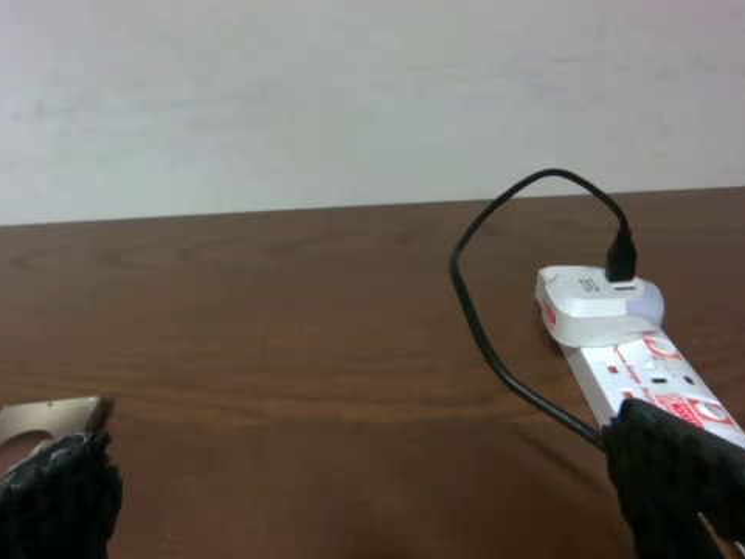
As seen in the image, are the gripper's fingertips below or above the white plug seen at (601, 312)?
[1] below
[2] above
1
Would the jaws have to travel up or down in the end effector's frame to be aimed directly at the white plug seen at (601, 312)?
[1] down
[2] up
1
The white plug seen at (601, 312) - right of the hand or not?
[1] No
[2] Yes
2
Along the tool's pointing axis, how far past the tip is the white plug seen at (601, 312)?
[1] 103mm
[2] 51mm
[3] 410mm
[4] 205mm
4
